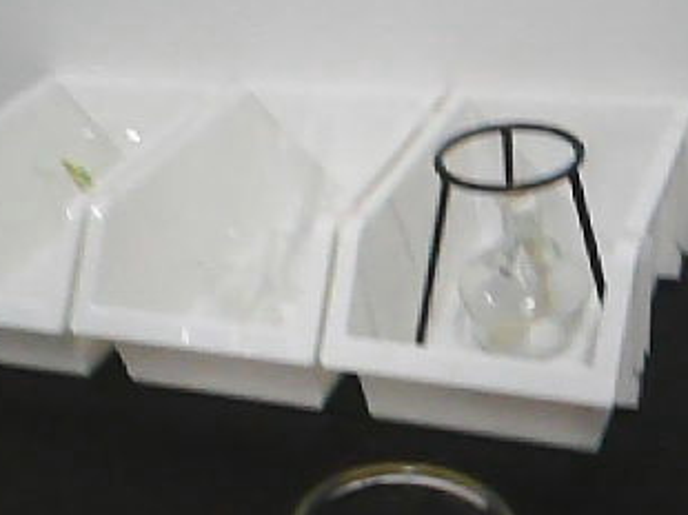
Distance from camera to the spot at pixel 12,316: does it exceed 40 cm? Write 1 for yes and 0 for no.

1

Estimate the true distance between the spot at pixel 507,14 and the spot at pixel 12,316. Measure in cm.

34.8 cm.

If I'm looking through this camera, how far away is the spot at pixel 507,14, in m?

0.683 m.

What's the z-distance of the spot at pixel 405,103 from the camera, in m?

0.732 m.

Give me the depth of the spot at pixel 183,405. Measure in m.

0.649 m.

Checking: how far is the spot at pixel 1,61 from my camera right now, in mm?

865 mm.

